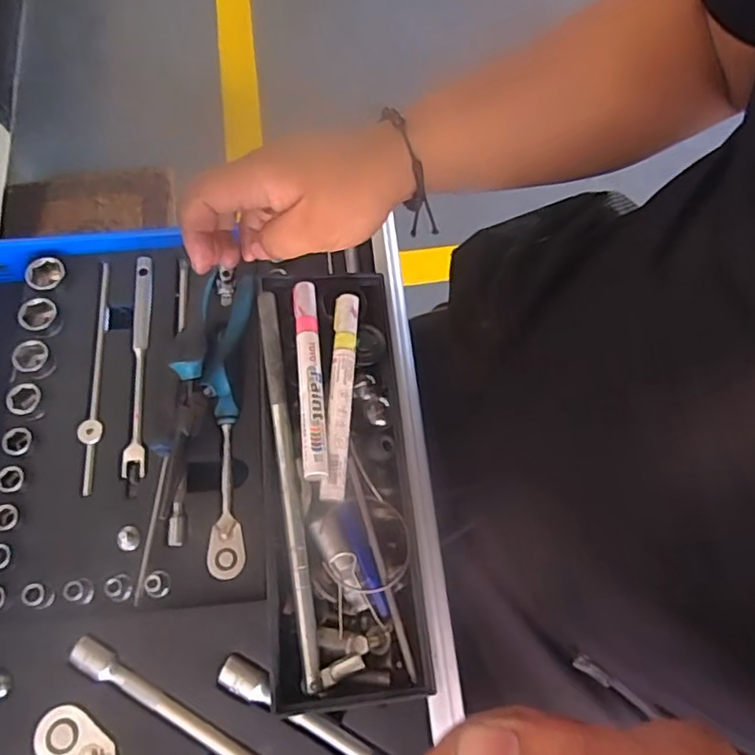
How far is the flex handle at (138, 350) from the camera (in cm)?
46.3
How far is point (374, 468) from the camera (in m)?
0.365
